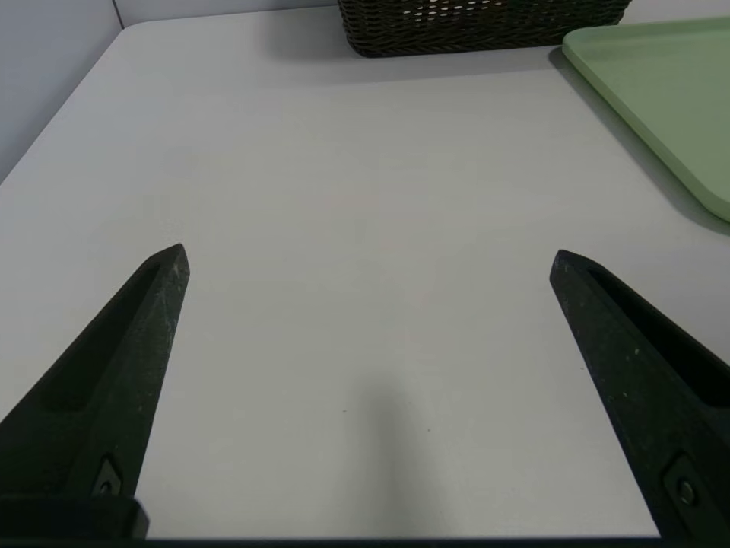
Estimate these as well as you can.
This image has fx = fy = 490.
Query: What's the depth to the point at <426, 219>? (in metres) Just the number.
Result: 0.278
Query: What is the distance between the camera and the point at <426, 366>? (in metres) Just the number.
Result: 0.209
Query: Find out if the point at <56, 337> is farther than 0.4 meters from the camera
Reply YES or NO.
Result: NO
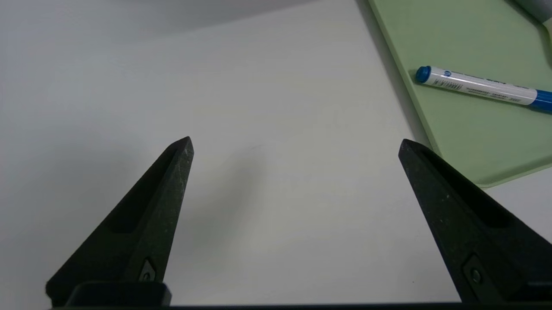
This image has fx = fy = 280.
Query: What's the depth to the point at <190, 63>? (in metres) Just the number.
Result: 0.263
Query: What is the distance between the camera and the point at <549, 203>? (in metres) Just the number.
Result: 0.246
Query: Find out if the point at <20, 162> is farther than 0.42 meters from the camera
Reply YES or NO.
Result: NO
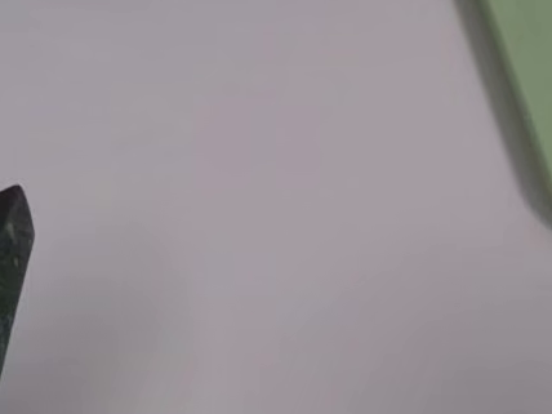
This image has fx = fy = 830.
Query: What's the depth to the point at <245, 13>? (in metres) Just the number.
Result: 0.349
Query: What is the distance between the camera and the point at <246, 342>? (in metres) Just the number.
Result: 0.310
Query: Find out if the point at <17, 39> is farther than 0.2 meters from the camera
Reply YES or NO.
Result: YES
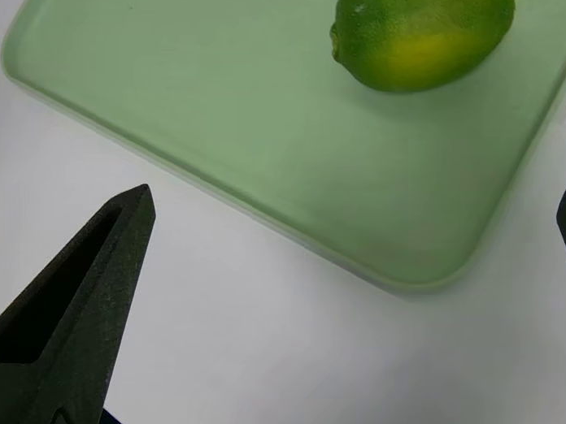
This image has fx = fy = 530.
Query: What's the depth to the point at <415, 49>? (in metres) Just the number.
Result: 0.235
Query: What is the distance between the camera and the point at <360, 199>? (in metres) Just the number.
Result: 0.280
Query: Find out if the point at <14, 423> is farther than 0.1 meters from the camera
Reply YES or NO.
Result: NO
